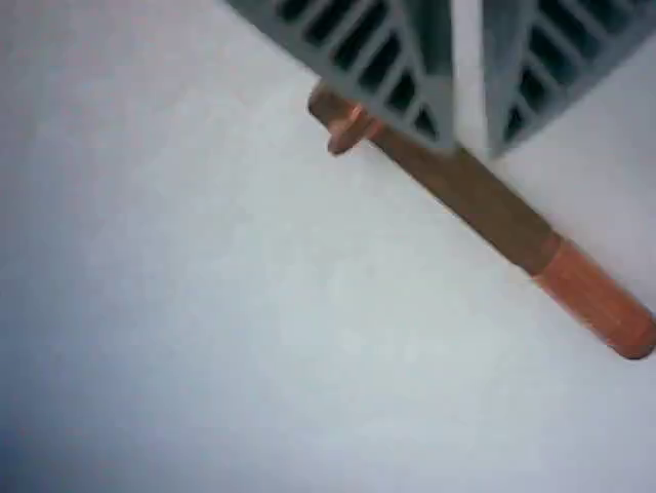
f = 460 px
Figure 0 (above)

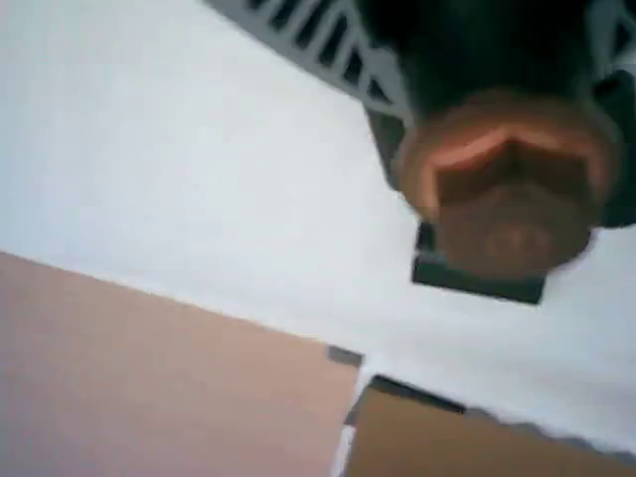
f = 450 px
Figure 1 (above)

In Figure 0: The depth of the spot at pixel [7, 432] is 15.4 centimetres.
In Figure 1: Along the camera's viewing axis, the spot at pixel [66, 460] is 19.1 centimetres out.
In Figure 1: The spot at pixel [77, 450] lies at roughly 19.3 centimetres from the camera.
